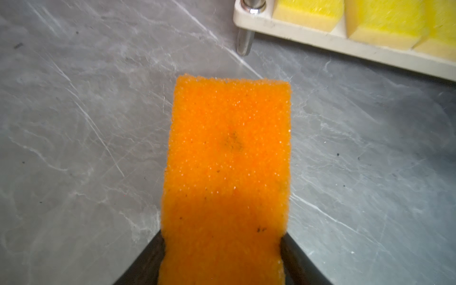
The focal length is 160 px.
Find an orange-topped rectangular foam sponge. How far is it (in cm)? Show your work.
Position in the image: (227, 186)
Edge pixels: (164, 179), (289, 186)
Size in pixels = √((289 − 164)² + (186 − 179)²) = 125 px
True size ≈ 6.5 cm
Distance = focal length × true size / size in pixels = 160 × 6.5 / 125 = 8.3 cm
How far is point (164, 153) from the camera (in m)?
0.200
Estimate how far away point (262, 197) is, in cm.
8.1
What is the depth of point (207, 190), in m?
0.081
